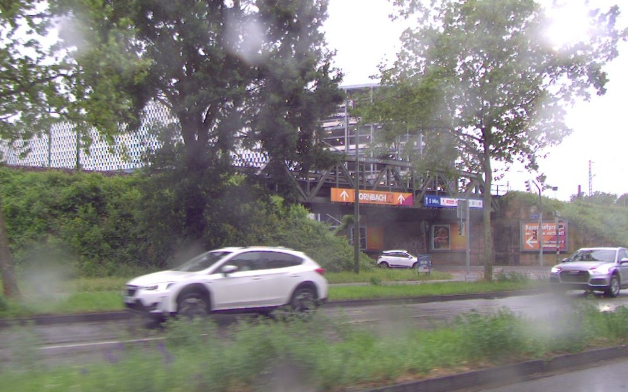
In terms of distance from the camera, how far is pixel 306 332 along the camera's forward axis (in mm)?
6691

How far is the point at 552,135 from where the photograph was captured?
977 inches

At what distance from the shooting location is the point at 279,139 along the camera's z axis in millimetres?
22116

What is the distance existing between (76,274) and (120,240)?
4696 mm

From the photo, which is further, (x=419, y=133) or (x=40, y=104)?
(x=419, y=133)

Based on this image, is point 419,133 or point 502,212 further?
point 502,212

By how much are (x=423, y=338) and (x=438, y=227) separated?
51655mm

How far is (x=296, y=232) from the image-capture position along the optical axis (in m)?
32.7

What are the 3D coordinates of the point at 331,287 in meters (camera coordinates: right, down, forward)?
(0.38, 1.98, 12.15)

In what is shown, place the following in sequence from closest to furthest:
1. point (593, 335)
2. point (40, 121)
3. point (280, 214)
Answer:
point (593, 335)
point (40, 121)
point (280, 214)

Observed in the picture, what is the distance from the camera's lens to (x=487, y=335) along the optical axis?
6426mm

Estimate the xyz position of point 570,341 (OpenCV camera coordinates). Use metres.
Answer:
(3.29, 1.84, 7.42)

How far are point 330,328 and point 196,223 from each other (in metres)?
20.4

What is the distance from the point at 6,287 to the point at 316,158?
1596cm

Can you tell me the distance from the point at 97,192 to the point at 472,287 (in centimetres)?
1961

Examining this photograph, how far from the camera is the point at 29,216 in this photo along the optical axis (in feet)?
81.0

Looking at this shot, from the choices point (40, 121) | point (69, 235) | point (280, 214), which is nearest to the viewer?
point (40, 121)

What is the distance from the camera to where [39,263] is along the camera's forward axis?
2252 cm

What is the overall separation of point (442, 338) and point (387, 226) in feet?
172

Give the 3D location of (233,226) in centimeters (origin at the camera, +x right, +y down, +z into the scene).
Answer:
(-463, 165, 3046)

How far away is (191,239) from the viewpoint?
2628cm

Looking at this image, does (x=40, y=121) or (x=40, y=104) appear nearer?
(x=40, y=104)

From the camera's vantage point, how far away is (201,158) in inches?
1054
